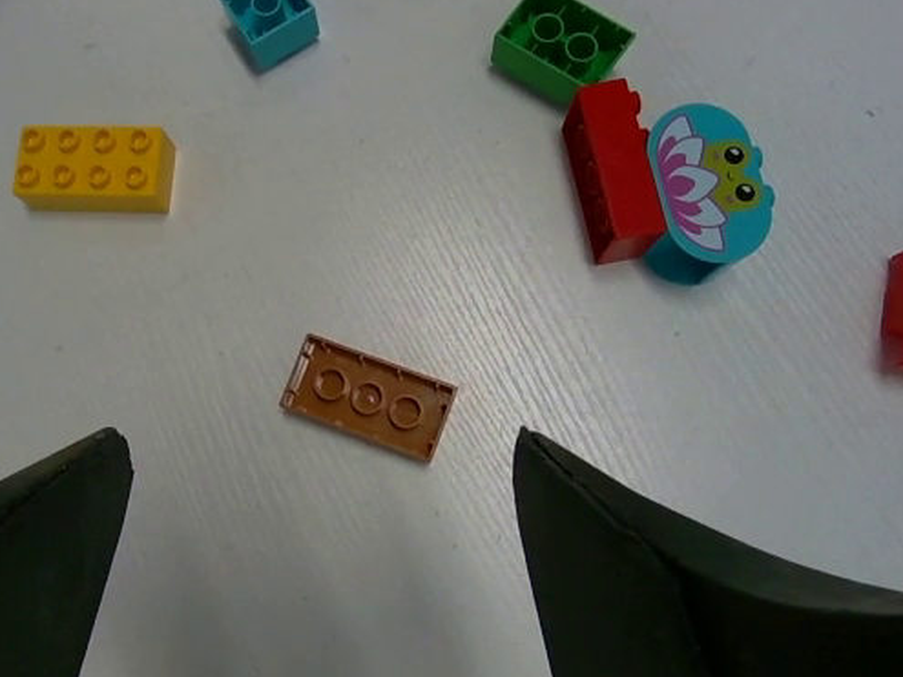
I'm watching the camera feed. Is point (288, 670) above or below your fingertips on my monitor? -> In the photo, point (288, 670) is below the fingertips.
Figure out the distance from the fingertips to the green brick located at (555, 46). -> Close to 226 millimetres.
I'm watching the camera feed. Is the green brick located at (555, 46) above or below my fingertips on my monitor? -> The green brick located at (555, 46) appears above the fingertips in the shot.
